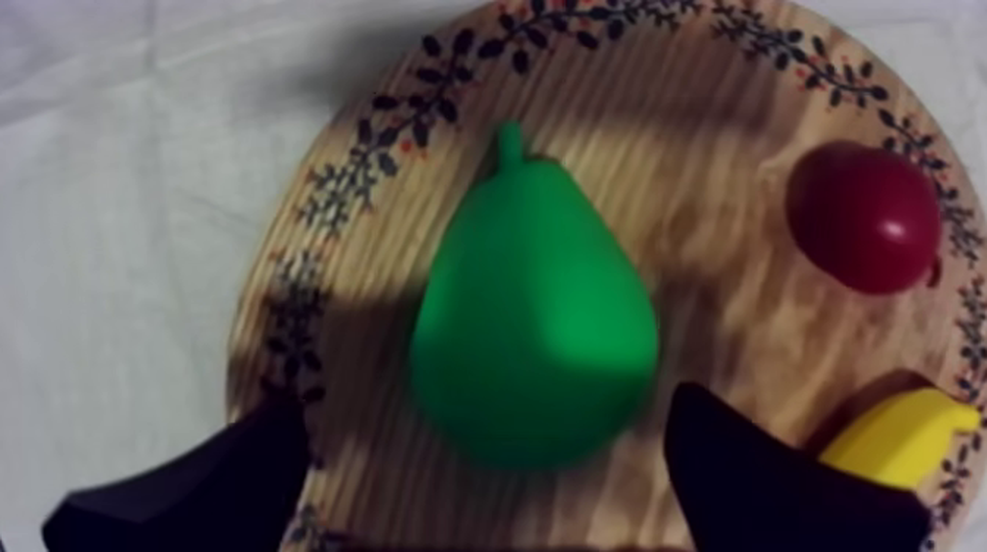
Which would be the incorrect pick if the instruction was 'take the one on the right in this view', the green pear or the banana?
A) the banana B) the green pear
B)

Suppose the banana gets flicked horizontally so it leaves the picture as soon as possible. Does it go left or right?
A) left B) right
B)

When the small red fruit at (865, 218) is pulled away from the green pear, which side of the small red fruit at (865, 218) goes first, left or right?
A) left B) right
B)

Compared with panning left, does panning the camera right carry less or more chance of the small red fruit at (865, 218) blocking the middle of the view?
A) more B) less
A)

